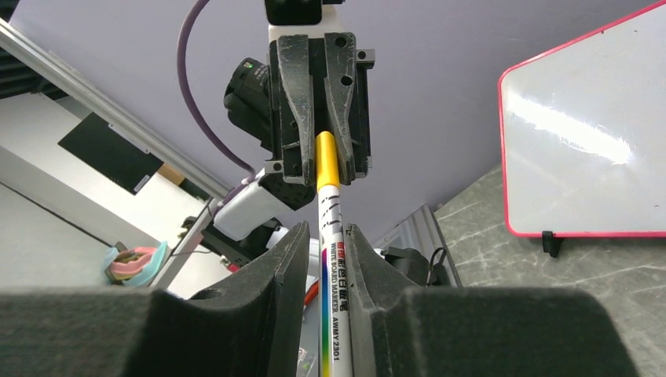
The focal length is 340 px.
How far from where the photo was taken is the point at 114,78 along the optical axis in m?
0.675

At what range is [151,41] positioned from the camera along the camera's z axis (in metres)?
0.638

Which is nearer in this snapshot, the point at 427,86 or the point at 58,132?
the point at 427,86

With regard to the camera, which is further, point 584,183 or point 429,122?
point 429,122

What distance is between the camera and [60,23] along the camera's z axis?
0.627m

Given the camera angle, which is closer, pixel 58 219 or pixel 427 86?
pixel 427 86

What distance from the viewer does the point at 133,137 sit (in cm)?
71.9

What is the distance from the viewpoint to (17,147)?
279.3 cm

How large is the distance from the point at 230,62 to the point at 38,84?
388.4 centimetres

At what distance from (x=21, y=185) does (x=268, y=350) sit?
12.817 ft

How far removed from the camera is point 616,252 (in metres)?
0.428

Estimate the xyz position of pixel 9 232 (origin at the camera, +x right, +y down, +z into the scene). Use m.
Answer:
(-2.636, 0.366, 2.692)

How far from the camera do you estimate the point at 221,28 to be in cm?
62.4

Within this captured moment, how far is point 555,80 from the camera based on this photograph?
0.497 m

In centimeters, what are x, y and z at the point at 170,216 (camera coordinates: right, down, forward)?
(-170.3, 29.7, 343.1)

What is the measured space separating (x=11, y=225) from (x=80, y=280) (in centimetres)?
68.2

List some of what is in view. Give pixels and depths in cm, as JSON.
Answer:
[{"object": "whiteboard", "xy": [580, 133], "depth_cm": 46.2}]

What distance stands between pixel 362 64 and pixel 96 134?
34.70 inches
